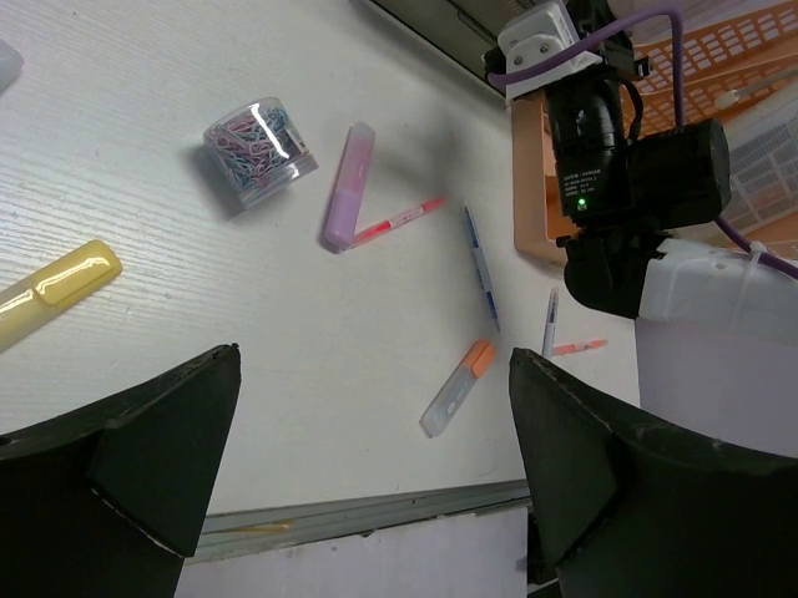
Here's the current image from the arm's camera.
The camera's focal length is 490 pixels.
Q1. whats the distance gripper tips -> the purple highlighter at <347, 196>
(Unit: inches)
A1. 10.5

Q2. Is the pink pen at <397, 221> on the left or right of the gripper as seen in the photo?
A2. right

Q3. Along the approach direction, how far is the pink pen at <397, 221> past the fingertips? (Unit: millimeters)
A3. 259

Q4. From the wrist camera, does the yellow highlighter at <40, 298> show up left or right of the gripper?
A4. left

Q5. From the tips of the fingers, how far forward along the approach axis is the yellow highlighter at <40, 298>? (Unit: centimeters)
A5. 7.6

